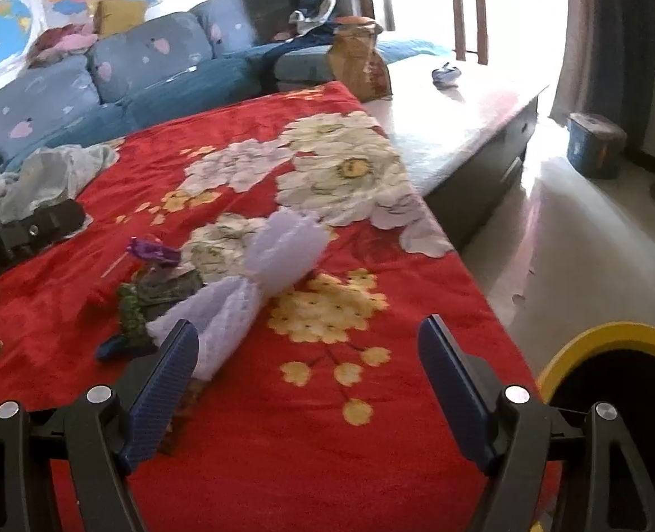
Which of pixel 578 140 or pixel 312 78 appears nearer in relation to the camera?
pixel 578 140

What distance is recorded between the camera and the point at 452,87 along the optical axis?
1.069 metres

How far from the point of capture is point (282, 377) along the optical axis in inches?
8.47

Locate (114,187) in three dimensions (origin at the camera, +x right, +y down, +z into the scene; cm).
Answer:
(-33.8, -12.0, 46.6)

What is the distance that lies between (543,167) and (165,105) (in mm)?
2045

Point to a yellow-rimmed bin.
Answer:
[636,427]

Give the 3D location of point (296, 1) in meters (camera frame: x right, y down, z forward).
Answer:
(-0.205, -2.044, 2.121)

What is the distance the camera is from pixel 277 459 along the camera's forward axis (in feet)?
0.573

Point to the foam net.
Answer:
[248, 286]

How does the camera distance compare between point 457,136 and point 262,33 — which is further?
point 262,33

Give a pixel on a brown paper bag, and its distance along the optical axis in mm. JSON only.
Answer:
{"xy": [358, 62], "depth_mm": 919}

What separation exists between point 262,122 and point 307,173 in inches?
9.32

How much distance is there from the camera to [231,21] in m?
2.257

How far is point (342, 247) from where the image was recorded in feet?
0.993

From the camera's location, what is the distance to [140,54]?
6.303 feet

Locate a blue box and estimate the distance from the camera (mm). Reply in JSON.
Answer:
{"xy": [594, 146], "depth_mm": 1182}

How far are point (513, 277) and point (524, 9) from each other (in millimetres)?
2310

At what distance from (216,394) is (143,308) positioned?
0.083m

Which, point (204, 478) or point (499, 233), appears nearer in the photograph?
point (204, 478)

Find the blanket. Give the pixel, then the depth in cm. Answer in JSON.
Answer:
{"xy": [304, 421], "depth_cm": 19.1}

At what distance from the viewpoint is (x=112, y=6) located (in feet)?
5.763

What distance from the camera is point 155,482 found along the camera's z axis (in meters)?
0.162
